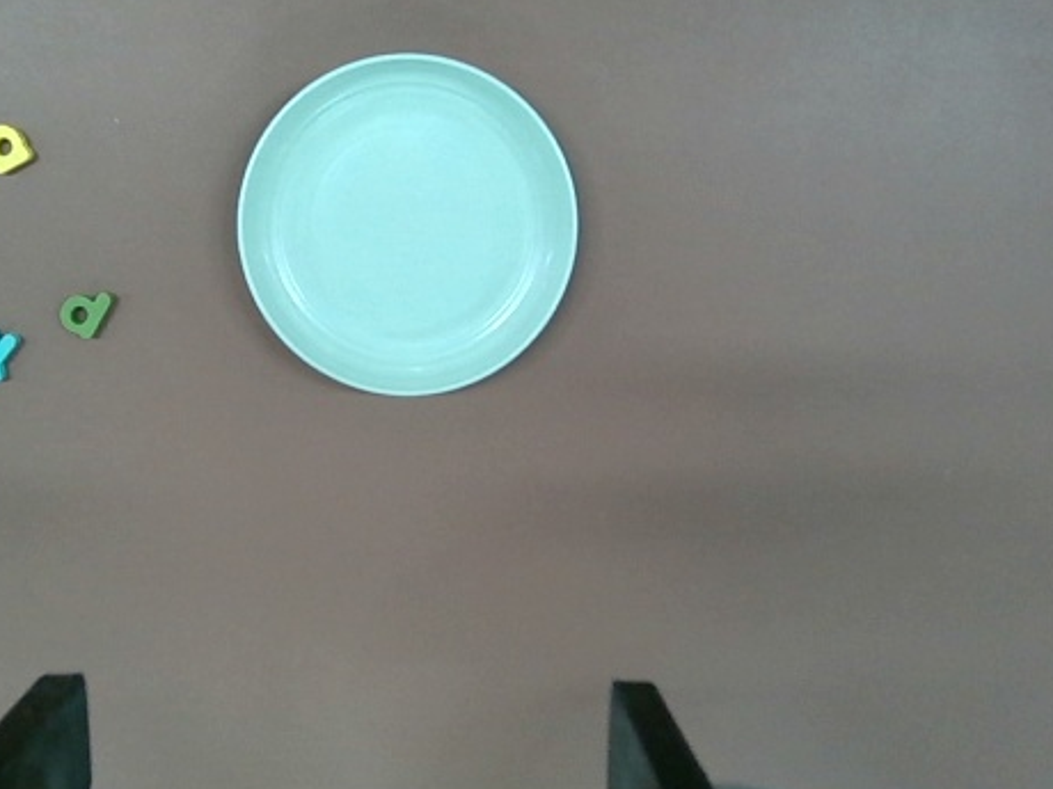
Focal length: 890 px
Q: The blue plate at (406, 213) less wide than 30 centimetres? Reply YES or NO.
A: YES
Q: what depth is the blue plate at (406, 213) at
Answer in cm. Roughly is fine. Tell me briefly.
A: Roughly 54 centimetres.
